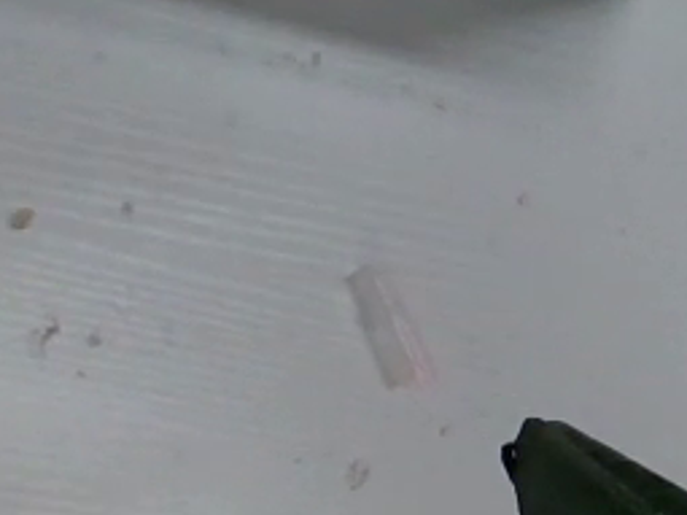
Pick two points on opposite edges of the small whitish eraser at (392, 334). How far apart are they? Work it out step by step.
Real span ≈ 3.5 cm
Opposite edges: (364, 267), (414, 386)
Span in pixels = √((414 − 364)² + (386 − 267)²) = 129 px
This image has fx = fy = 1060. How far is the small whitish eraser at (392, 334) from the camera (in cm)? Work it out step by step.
Distance from the camera = focal length × real span / span in pixels = 1060 × 3.5 / 129 = 28.8 cm
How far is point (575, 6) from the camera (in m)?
0.270
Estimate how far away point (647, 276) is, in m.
0.292
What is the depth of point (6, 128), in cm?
23.4
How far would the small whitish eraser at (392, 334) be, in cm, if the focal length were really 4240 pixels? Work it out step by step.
Distance from the camera = focal length × real span / span in pixels = 4240 × 3.5 / 129 = 115.0 cm
